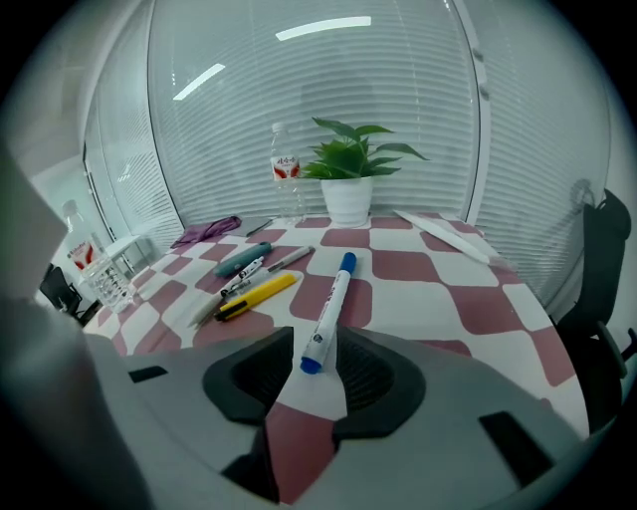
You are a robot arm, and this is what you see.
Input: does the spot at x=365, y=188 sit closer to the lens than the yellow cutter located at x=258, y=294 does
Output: No
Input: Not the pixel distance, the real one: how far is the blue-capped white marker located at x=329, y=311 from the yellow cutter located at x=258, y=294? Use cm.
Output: 9 cm
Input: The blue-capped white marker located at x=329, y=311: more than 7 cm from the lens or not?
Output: Yes
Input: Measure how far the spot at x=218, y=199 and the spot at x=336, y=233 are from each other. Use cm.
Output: 48 cm
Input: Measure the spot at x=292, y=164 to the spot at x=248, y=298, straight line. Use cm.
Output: 27 cm
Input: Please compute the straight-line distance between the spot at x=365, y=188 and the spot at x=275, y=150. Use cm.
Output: 20 cm
